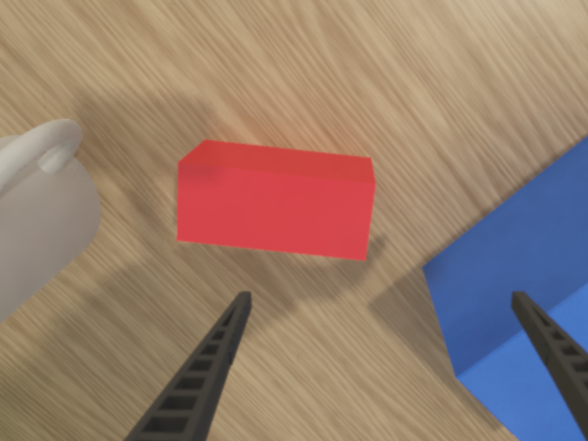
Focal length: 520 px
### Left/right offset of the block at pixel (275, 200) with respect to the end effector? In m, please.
0.043 to the left

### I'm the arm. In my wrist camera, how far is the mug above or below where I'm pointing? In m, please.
0.009 up

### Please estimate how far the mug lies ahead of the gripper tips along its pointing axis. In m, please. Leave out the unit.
0.039

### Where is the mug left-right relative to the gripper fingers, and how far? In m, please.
0.148 to the left

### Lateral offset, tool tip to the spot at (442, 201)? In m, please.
0.039 to the right

